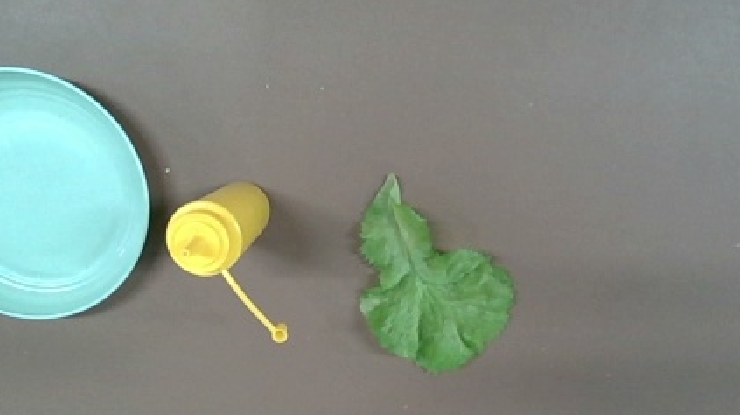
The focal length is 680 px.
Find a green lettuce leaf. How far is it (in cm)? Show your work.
Location: (438, 305)
Endpoints: (361, 238), (487, 344)
Apparent size = √((487 - 361)² + (344 - 238)²) = 165 px
Physical size ≈ 14.1 cm
Depth = focal length × physical size / apparent size = 680 × 14.1 / 165 = 58.1 cm
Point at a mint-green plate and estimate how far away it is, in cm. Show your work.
Location: (21, 186)
Endpoints: (21, 69), (21, 317)
Apparent size = 317 - 69 = 248 px
Physical size ≈ 19.8 cm
Depth = focal length × physical size / apparent size = 680 × 19.8 / 248 = 54.3 cm
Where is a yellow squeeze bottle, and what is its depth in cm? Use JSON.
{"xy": [216, 226], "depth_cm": 40.8}
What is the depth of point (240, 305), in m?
0.58
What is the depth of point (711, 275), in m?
0.57
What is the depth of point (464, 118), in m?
0.54
